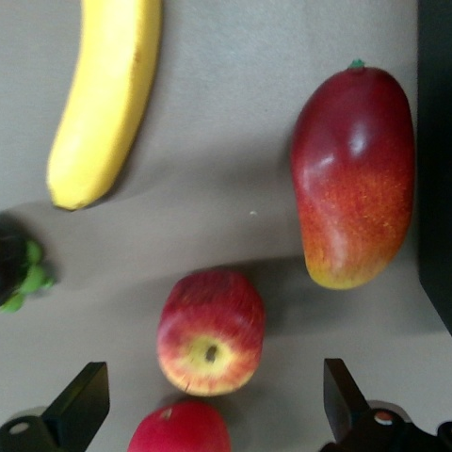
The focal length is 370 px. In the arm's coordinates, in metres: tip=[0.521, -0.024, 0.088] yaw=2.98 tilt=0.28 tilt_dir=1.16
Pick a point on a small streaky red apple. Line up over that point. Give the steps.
Small streaky red apple: pixel (212, 330)
Where the gripper would land: (227, 317)
Offset right in the image ≈ -0.008 m
Offset up in the image ≈ -0.006 m
Image right, in the arm's axes = (cos(yaw), sin(yaw)) = (cos(2.98), sin(2.98)) = (-0.987, 0.161)
Image up, in the arm's axes = (-sin(yaw), cos(yaw)) = (-0.161, -0.987)
Move = offset right × image right + offset up × image up = -0.008 × (-0.987, 0.161) + (-0.006) × (-0.161, -0.987) = (0.009, 0.005) m
Goal = tip + move = (0.521, -0.024) + (0.009, 0.005) = (0.530, -0.019) m
Length of the move = √(0.009² + 0.005²) = 0.010 m
Lined up already (within 0.02 m)? 0.010 < 0.02, so yes
